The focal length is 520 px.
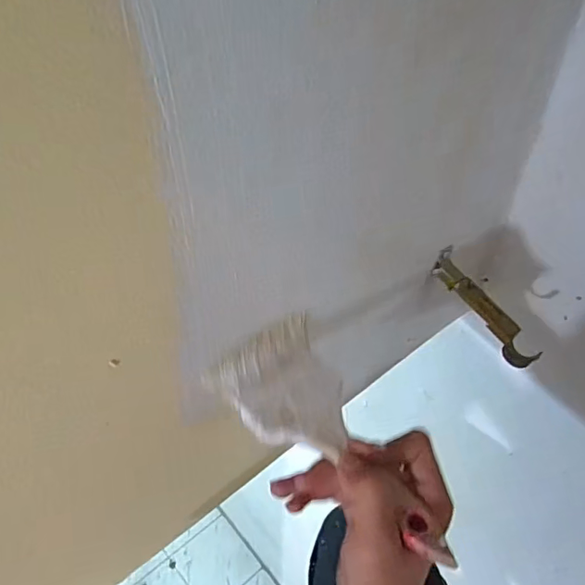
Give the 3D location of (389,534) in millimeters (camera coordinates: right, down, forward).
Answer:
(56, 139, 299)

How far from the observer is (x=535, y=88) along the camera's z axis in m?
0.459

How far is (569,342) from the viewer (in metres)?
0.597

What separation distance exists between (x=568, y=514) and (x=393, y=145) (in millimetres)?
645

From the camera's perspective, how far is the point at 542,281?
0.587 m

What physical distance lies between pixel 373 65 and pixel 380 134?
0.047 m

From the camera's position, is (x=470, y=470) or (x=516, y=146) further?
(x=470, y=470)

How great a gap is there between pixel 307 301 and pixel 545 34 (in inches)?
11.53

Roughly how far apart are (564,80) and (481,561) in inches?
33.39

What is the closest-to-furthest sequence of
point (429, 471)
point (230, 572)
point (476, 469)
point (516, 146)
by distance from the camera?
point (429, 471) → point (516, 146) → point (476, 469) → point (230, 572)

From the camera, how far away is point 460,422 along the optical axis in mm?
806

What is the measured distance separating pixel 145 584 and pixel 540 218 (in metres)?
2.369

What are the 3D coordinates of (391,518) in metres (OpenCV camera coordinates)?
(0.058, 0.132, 0.303)

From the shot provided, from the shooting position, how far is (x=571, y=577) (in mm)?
793

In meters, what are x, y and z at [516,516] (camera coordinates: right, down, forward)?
(0.355, 0.355, 0.824)

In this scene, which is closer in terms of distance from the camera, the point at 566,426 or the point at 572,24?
the point at 572,24

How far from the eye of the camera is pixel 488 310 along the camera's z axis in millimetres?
497

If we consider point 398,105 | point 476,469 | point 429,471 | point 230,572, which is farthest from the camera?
point 230,572

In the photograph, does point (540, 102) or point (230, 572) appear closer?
point (540, 102)

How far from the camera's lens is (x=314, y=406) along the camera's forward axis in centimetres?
35.6

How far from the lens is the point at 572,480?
2.305 ft

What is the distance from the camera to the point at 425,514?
31.0 centimetres

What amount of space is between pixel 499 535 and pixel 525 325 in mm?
455
